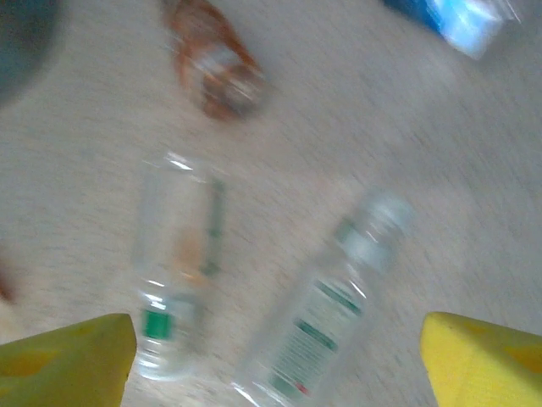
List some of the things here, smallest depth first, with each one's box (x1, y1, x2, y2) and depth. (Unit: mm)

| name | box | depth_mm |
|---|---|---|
| clear plastic bottle | [233, 192, 412, 407] | 198 |
| reddish-brown object | [165, 0, 265, 120] | 236 |
| clear plastic bottle | [133, 153, 224, 380] | 288 |

